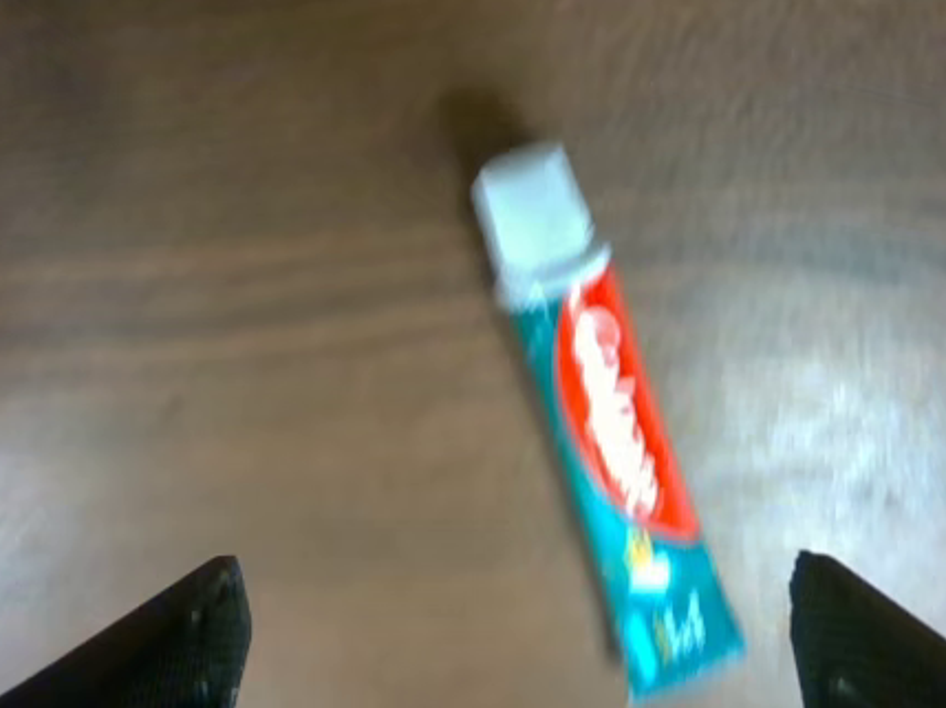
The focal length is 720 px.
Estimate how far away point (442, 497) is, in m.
0.174
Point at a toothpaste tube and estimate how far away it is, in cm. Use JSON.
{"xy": [673, 623], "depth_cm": 17.1}
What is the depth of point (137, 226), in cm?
14.7
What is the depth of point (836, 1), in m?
0.132
